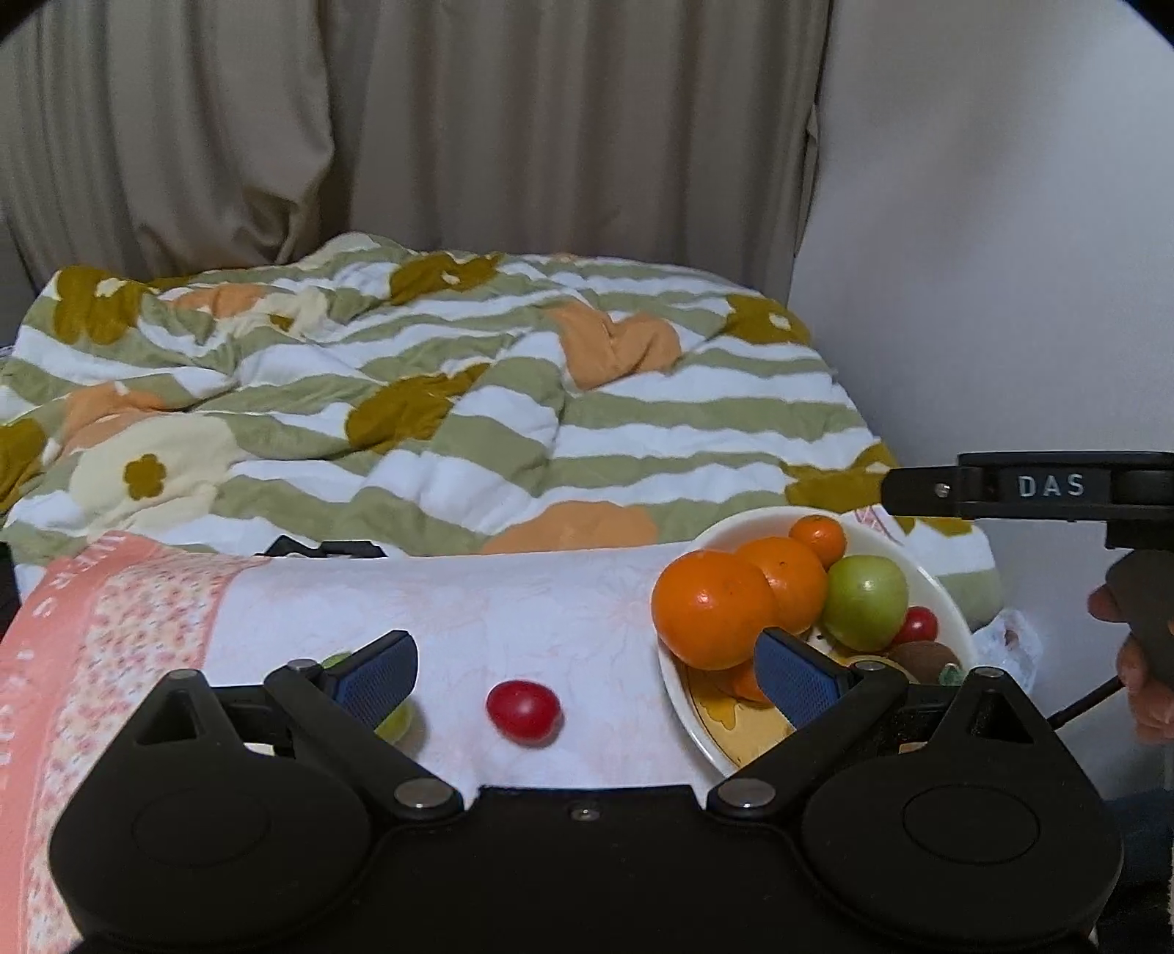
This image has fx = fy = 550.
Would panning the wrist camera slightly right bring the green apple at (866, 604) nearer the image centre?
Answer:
Yes
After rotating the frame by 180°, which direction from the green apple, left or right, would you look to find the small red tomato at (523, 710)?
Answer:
Right
